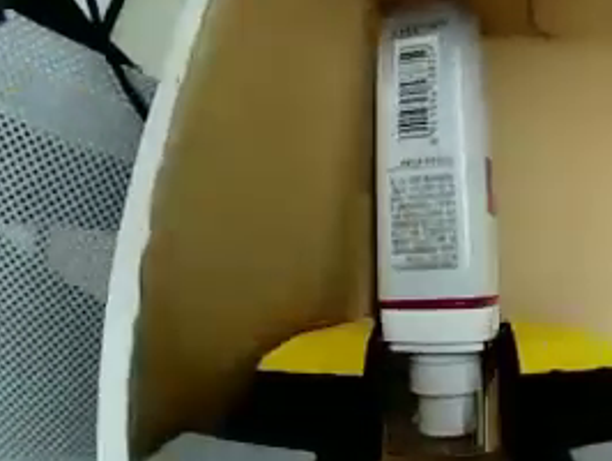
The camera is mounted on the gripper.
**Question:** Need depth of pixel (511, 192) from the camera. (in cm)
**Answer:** Around 13.2cm.

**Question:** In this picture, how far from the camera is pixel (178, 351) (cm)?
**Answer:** About 8.2cm.

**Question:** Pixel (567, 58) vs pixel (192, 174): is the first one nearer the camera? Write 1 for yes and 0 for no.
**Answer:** 0

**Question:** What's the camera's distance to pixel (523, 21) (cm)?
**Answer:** Estimated at 12.5cm.

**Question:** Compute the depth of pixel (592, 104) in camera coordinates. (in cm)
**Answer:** Depth: 12.3cm.

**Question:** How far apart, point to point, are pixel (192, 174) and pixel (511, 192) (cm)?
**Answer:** It's about 9.4cm.

